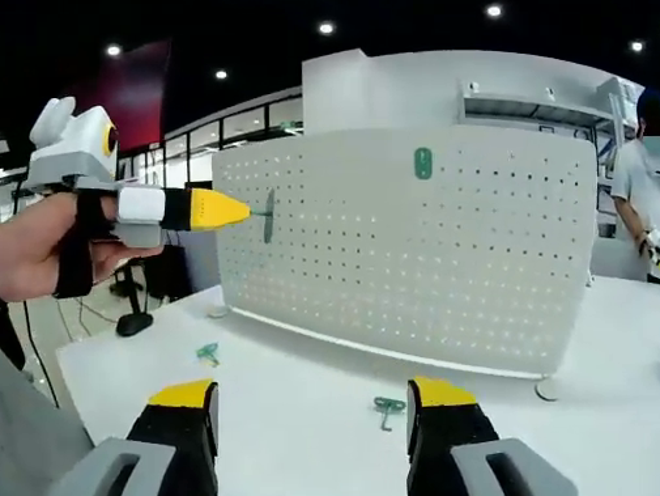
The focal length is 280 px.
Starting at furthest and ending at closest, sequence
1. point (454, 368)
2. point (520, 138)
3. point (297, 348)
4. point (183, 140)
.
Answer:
point (183, 140)
point (297, 348)
point (454, 368)
point (520, 138)

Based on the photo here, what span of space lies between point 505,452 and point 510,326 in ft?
1.230

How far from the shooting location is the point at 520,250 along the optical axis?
319 millimetres

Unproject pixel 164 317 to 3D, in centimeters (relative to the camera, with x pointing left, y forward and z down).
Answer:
(39.7, 56.3, 16.6)

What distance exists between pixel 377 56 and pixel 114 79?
277.5 cm

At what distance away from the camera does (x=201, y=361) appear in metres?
0.415

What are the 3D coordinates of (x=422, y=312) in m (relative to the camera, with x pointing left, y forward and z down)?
(-0.146, 0.407, 0.099)

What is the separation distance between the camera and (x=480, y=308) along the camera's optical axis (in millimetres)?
361

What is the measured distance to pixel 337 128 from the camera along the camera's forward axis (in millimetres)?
2724

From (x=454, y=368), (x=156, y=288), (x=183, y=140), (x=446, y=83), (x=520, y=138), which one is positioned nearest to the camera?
(x=520, y=138)

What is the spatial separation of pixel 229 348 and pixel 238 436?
217mm

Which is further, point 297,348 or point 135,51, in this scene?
point 135,51

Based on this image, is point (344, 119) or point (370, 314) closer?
point (370, 314)

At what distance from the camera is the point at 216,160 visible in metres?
0.554

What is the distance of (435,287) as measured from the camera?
15.33 inches

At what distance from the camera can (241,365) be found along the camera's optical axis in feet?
1.358

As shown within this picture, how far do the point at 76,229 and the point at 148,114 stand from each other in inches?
24.51

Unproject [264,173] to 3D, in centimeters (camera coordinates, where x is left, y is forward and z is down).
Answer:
(12.1, 49.6, -14.1)

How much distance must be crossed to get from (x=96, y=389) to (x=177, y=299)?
95.15 inches

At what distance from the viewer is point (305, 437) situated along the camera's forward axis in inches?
10.75

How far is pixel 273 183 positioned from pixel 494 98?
6.886 ft

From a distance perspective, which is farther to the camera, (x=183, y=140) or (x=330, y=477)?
(x=183, y=140)

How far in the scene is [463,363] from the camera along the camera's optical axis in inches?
15.25
